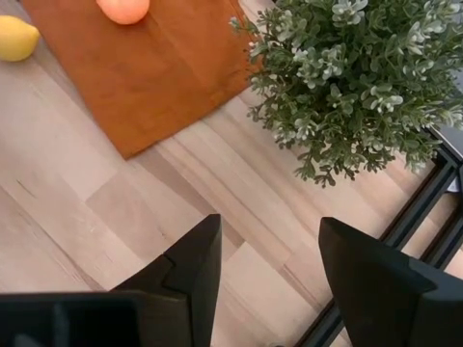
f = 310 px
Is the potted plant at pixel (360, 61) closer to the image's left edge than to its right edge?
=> no
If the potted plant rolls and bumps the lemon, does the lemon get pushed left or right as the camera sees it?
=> left
